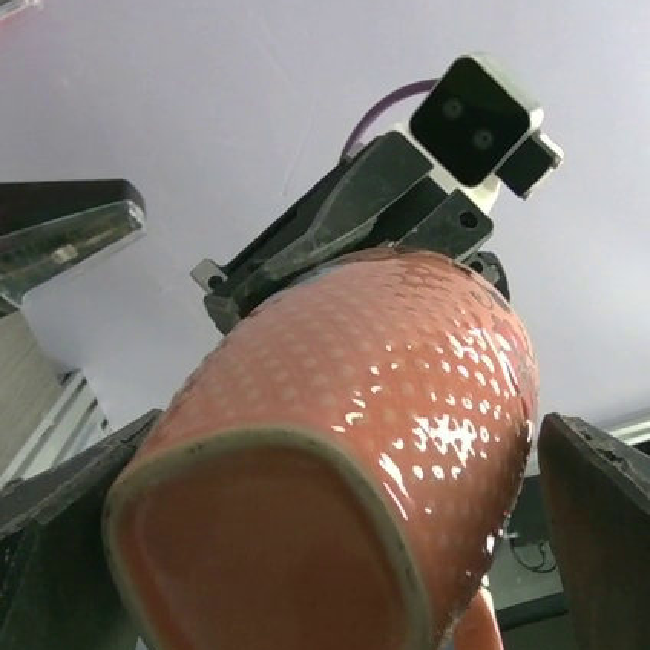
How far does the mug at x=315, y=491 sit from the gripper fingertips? 2.3 inches
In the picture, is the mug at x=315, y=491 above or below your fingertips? below
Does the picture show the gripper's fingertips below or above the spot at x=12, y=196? below
